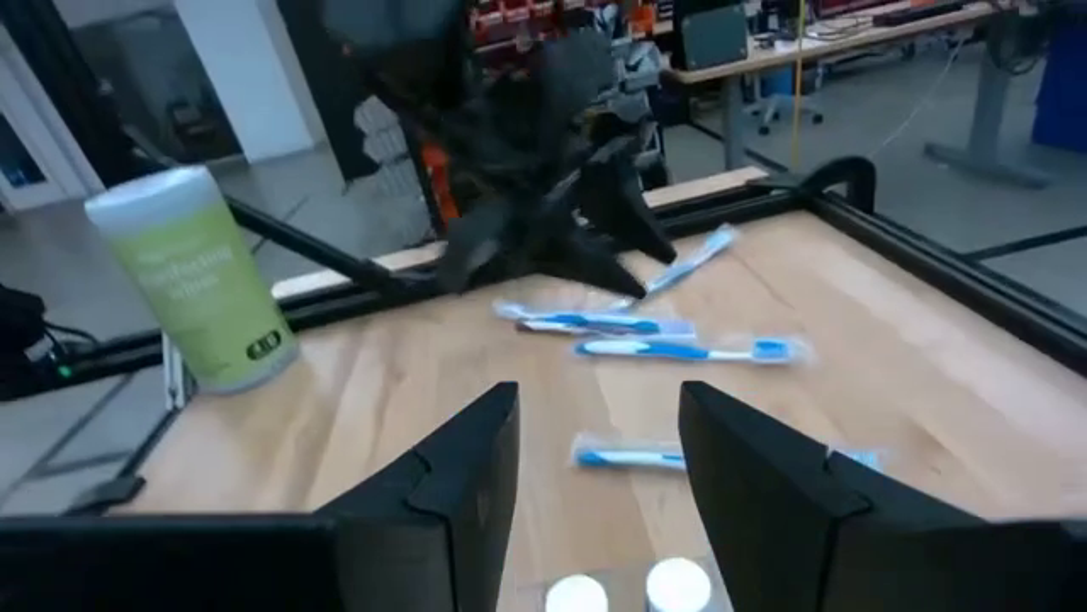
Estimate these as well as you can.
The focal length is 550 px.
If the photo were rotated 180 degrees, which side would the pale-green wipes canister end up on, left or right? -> Right
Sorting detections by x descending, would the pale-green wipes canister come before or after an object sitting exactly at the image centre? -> After
